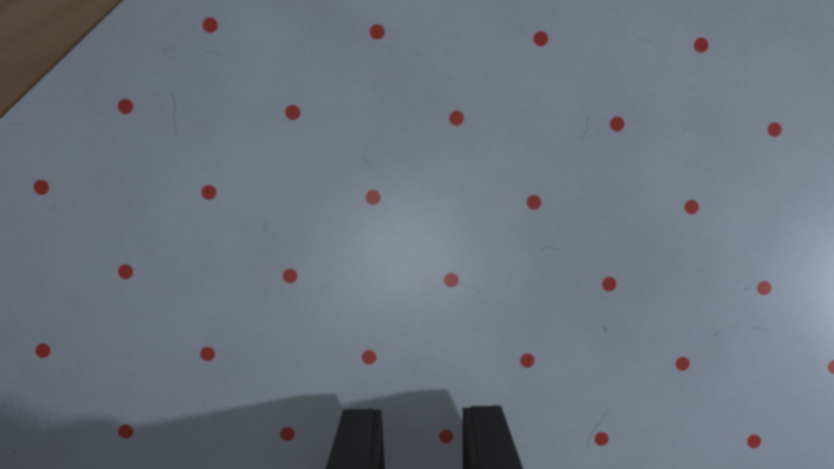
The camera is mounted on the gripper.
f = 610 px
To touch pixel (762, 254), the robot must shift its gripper 7.5 cm right, 3.5 cm up and 1.9 cm forward.
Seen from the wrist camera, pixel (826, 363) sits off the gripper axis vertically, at 1.2 cm up.
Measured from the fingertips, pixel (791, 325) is 8.5 cm away.
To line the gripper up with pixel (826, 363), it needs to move 9.0 cm right.
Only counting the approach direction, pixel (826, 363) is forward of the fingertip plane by 1.2 cm.
